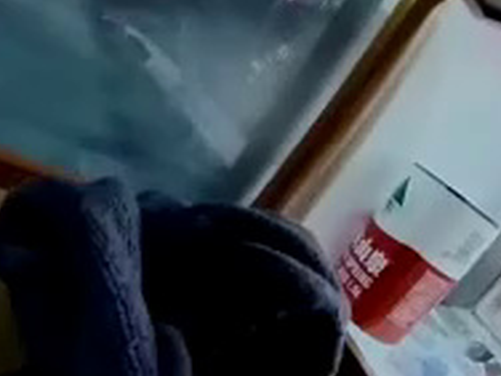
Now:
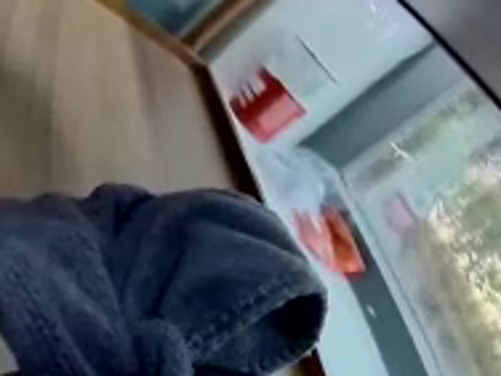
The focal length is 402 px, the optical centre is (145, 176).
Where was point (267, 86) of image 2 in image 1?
[391, 259]
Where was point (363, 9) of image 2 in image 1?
out of view
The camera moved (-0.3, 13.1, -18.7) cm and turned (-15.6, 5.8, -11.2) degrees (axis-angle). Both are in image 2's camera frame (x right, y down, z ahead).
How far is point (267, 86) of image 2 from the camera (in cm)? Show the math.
Match in image 1: (391, 259)
Lens distortion: too large to triangulate
Estimated depth ≈ 49.4 cm
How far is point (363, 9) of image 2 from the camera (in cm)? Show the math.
Match in image 1: out of view, so can't triangulate
Estimated depth ≈ 43.4 cm
